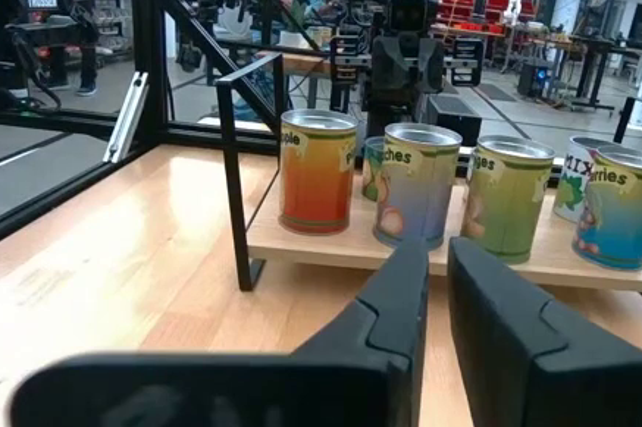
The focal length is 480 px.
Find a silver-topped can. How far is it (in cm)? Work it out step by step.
Position in the image: (422, 146)
Edges: (376, 179), (450, 192)
Apparent span = √((450 − 376)² + (192 − 179)²) = 75 px
True span ≈ 6.5 cm
Depth = focal length × true span ÷ apparent span = 480 × 6.5 ÷ 75 = 41.6 cm
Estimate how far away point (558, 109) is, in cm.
403.3
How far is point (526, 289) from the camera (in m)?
0.08
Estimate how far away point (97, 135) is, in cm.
73.6
